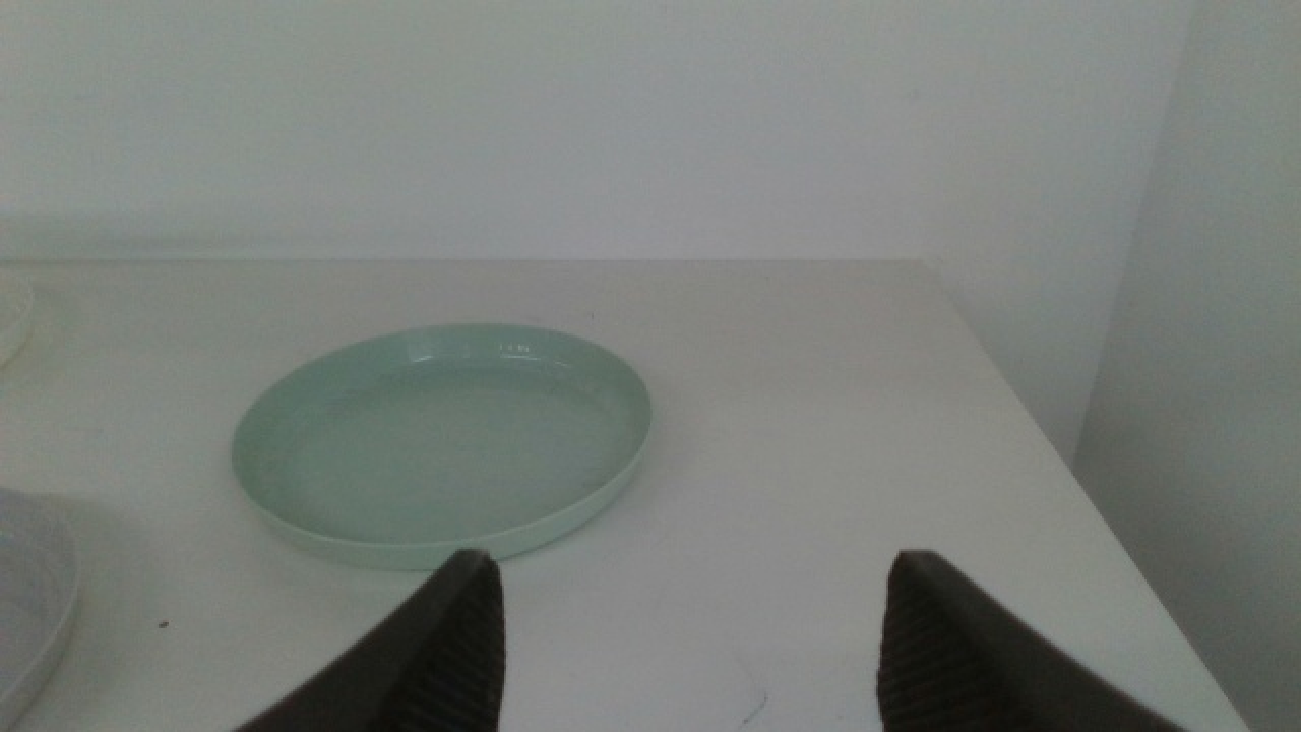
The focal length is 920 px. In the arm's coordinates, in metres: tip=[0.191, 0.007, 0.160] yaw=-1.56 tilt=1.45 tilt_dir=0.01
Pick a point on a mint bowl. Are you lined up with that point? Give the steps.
Mint bowl: at (442, 442)
Going straight down, the gripper lands: below the picture
Gap right in the picture ≈ -0.109 m
Gap up in the picture ≈ 0.287 m
Picture right, in the arm's axes = (cos(yaw), sin(yaw)) = (cos(-1.56), sin(-1.56)) = (0.011, -1.000)
Picture up, in the arm's axes = (-sin(yaw), cos(yaw)) = (1.000, 0.011)
Move = gap right × picture right + gap up × picture up = -0.109 × (0.011, -1.000) + 0.287 × (1.000, 0.011) = (0.286, 0.112) m
Goal = tip + move = (0.191, 0.007) + (0.286, 0.112) = (0.477, 0.119) m
Distance to move = √(0.286² + 0.112²) = 0.307 m
Lined up (within 0.02 m)? 0.307 ≥ 0.02, so no
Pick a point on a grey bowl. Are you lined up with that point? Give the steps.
Grey bowl: at (31, 590)
Going straight down, the gripper lands: below the picture
Gap right in the picture ≈ -0.244 m
Gap up in the picture ≈ 0.181 m
Picture right, in the arm's axes = (cos(yaw), sin(yaw)) = (cos(-1.56), sin(-1.56)) = (0.011, -1.000)
Picture up, in the arm's axes = (-sin(yaw), cos(yaw)) = (1.000, 0.011)
Move = gap right × picture right + gap up × picture up = -0.244 × (0.011, -1.000) + 0.181 × (1.000, 0.011) = (0.178, 0.246) m
Goal = tip + move = (0.191, 0.007) + (0.178, 0.246) = (0.369, 0.253) m
Distance to move = √(0.178² + 0.246²) = 0.304 m
Lined up (within 0.02 m)? 0.304 ≥ 0.02, so no
